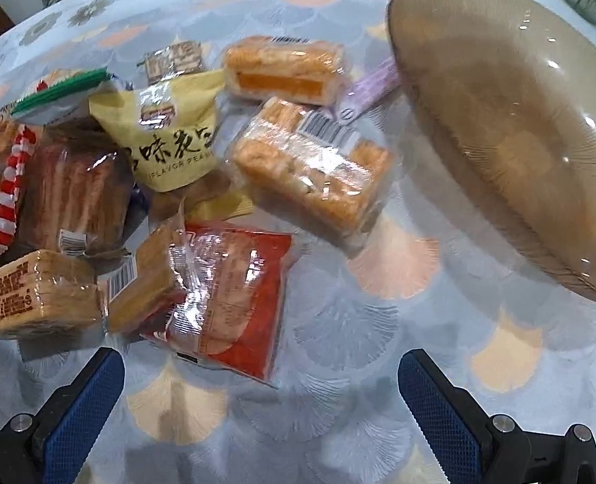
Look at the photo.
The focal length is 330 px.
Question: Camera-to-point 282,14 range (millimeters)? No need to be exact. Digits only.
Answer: 247

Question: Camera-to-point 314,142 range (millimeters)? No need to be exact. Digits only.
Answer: 156

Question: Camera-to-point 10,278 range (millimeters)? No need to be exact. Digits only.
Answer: 119

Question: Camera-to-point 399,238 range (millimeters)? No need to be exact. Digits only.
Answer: 176

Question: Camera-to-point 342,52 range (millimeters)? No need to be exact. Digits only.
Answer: 180

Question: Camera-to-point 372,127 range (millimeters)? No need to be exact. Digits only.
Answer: 202

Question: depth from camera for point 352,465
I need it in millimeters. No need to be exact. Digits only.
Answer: 137

